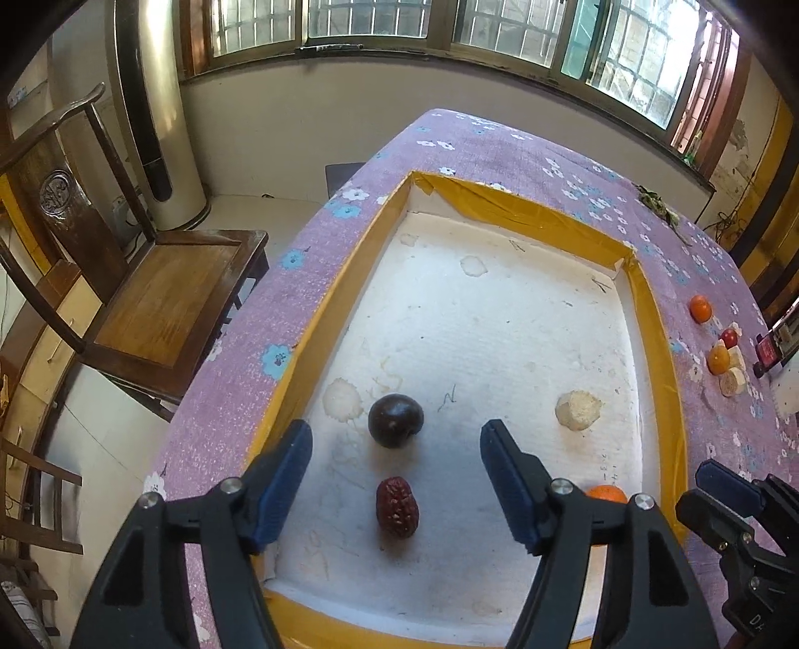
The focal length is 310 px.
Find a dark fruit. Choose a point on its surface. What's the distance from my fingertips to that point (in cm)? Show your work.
Where the fingertips would meet: at (394, 423), depth ≈ 13.1 cm
Dark fruit: at (395, 415), depth ≈ 14.2 cm
Forward = object depth - fingertip depth = 14.2 - 13.1 = 1.1 cm
Right of the fingertips ≈ 0.0 cm
Down from the fingertips ≈ -0.1 cm
Straight-line distance = √(forward² + right² + down²) = √(1.1² + 0.0² + (-0.1)²) = 1.1 cm
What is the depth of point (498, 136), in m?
0.408
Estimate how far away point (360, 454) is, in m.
0.150
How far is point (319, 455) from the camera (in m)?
0.147
